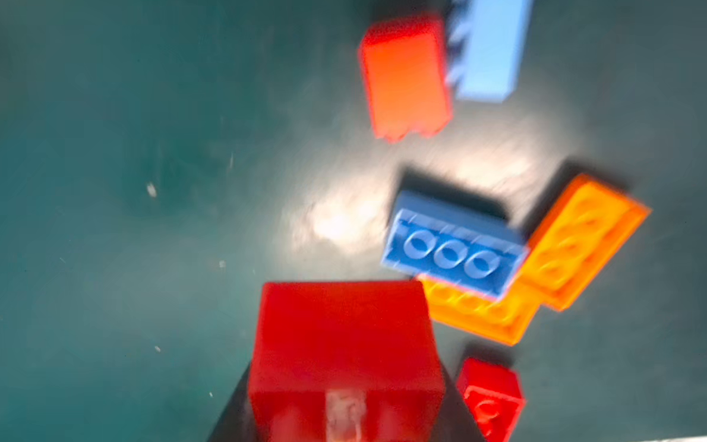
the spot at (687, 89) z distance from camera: 181 mm
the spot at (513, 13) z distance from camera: 149 mm
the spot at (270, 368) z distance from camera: 69 mm
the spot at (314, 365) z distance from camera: 69 mm
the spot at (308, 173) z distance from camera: 224 mm
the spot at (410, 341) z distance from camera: 72 mm
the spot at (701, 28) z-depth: 169 mm
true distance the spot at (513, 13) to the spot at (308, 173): 125 mm
